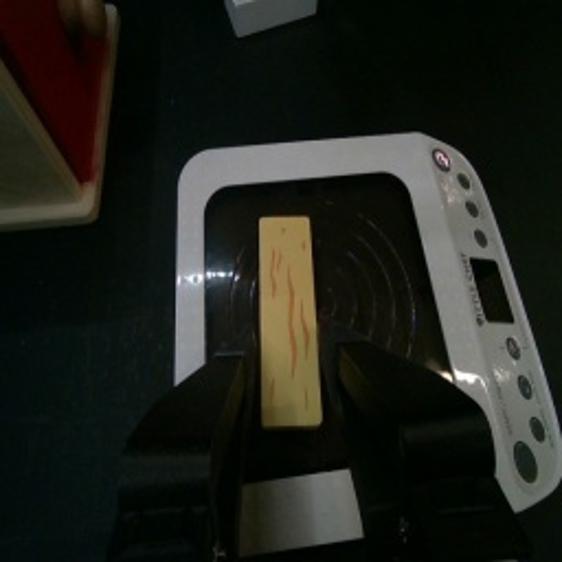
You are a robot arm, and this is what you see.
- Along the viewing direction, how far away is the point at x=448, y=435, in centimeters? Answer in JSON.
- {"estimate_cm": 7.2}
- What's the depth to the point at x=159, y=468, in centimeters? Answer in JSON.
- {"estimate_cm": 6.9}
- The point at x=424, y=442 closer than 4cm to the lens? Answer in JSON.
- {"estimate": false}
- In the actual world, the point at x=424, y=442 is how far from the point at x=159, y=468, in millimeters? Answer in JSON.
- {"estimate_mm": 55}
